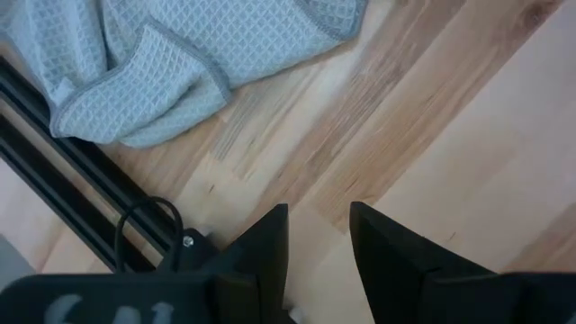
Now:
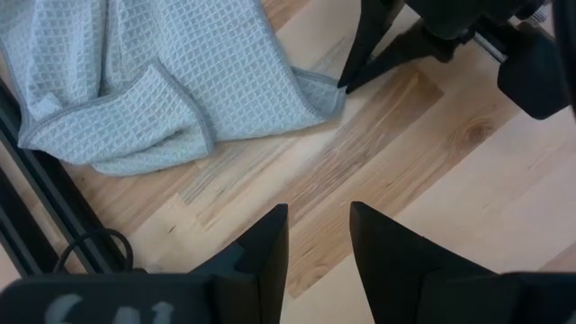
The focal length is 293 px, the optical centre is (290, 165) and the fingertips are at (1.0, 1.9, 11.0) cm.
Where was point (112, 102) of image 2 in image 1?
[119, 74]
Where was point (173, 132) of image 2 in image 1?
[186, 89]
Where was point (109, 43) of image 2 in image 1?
[103, 11]
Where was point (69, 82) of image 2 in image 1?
[78, 61]
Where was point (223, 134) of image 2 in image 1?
[236, 78]
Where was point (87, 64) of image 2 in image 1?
[88, 38]
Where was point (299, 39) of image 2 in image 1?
out of view
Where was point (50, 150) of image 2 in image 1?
[78, 134]
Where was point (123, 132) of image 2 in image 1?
[139, 101]
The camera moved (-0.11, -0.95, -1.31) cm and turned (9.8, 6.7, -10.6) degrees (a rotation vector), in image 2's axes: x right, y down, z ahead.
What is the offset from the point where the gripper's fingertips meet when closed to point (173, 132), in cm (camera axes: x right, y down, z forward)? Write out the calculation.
In image 1: (186, 89)
Lens distortion: small, but the parallax is too slight for a reliable depth
Depth by eye ≈ 23.3 cm
Right of the camera = (x - centre x) * depth / focal length = (173 - 290) * 23.3 / 293 = -9.3 cm
Down from the camera = (y - centre y) * depth / focal length = (132 - 165) * 23.3 / 293 = -2.6 cm
Offset = (right, down, depth) - fingertips = (-9.3, -2.6, 23.3) - (1.0, 1.9, 11.0) = (-10.3, -4.5, 12.3) cm
Would the fingertips close on that exact spot? no
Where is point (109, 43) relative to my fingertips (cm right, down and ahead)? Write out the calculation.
In image 1: (103, 11)
Lens distortion: small, but the parallax is too slight for a reliable depth
Depth by eye ≈ 26.1 cm
Right of the camera ≈ -16.4 cm
Down from the camera ≈ -11.0 cm
Offset = (right, down, depth) - fingertips = (-16.4, -11.0, 26.1) - (1.0, 1.9, 11.0) = (-17.4, -12.9, 15.1) cm
Would the fingertips close on that exact spot? no
